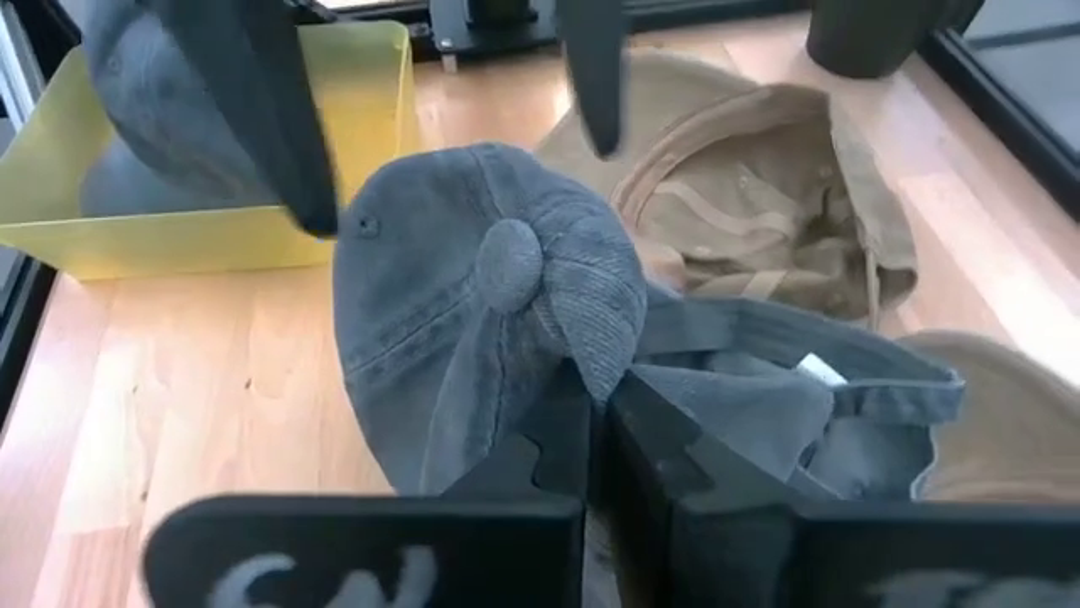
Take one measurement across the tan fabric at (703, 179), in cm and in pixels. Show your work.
Actual span ~ 25.0 cm
Edges: (546, 140), (908, 231)
Span in pixels = sqrt((908 - 546)**2 + (231 - 140)**2) = 373 px
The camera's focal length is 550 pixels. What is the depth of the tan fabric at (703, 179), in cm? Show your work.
Depth = focal length * actual span / span in pixels = 550 * 25.0 / 373 = 36.9 cm
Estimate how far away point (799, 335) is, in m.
0.298
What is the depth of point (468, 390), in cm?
11.4
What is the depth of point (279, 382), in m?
0.341
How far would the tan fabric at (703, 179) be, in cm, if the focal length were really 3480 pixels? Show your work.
Depth = focal length * actual span / span in pixels = 3480 * 25.0 / 373 = 233.2 cm
